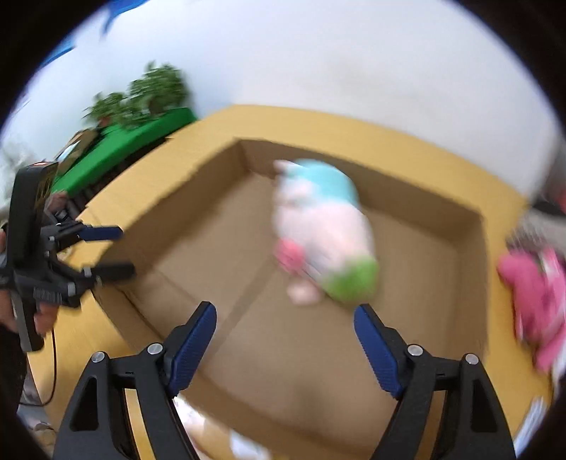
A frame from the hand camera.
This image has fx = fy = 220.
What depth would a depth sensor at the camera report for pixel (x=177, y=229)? 30.0 centimeters
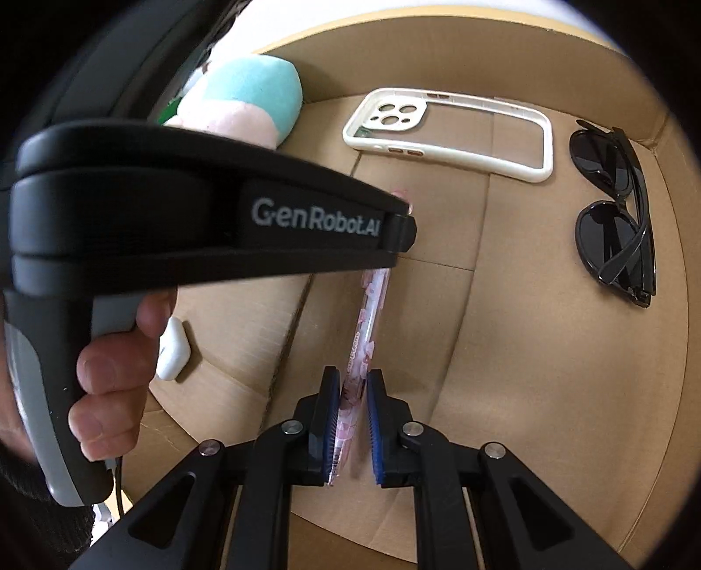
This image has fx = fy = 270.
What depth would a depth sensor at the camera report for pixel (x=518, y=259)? 13.3 centimeters
